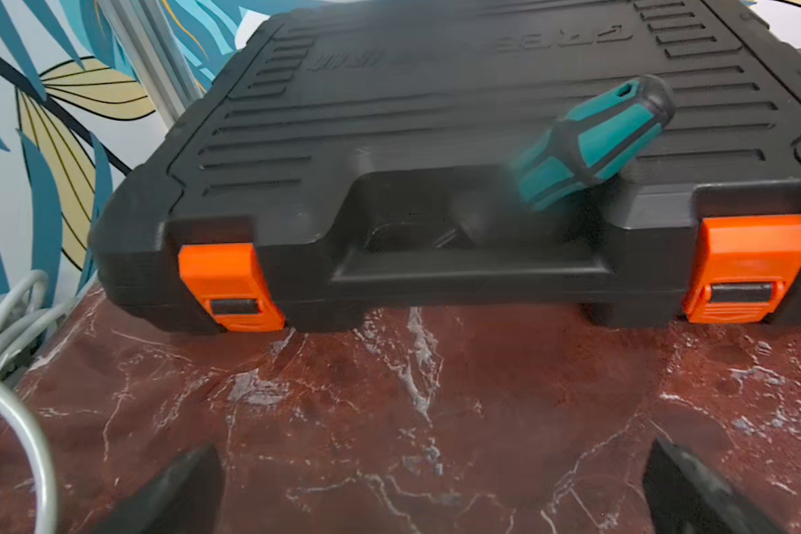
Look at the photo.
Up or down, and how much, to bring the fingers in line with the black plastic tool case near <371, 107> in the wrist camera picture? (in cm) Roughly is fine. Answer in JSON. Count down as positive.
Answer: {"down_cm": -2}
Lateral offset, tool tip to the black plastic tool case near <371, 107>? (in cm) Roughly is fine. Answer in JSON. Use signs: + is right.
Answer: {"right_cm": -3}
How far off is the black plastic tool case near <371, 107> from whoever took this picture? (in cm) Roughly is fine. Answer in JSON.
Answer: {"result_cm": 26}
